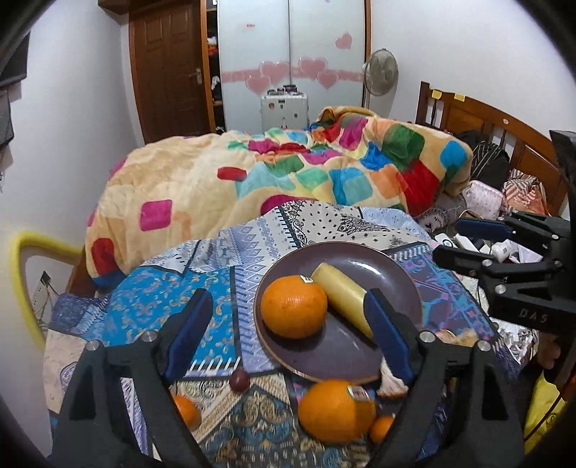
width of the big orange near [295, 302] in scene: 6.3 cm
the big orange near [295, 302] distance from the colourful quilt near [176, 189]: 47.5 cm
